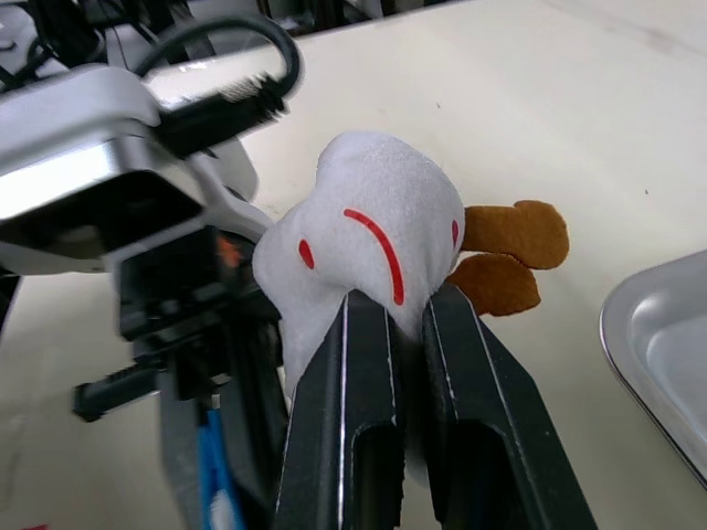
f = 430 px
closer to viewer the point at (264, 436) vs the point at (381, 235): point at (381, 235)
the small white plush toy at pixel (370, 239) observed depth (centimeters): 8.4
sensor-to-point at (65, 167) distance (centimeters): 10.0
